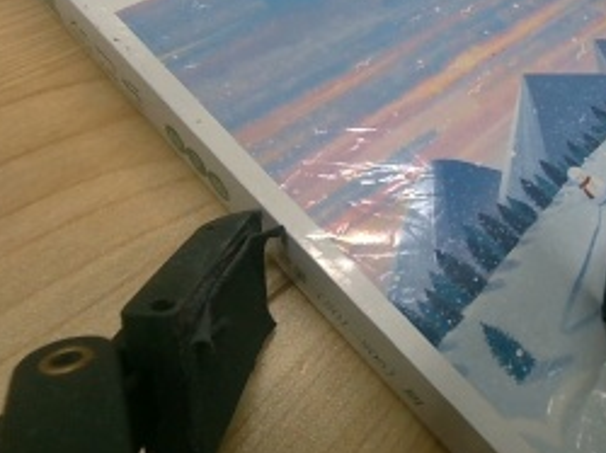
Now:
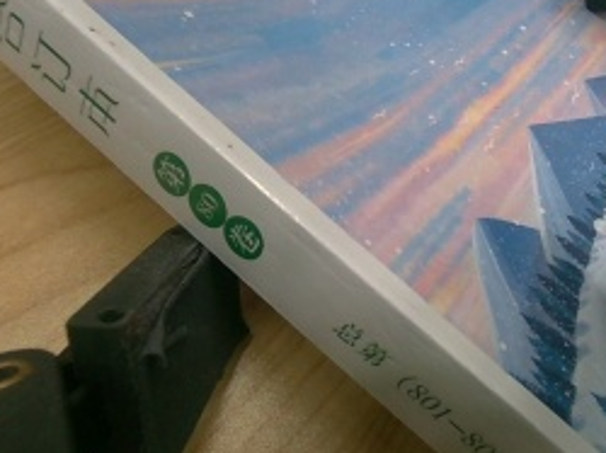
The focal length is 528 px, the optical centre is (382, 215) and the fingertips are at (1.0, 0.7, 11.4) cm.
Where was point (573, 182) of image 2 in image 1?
[557, 131]
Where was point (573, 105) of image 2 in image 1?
[576, 60]
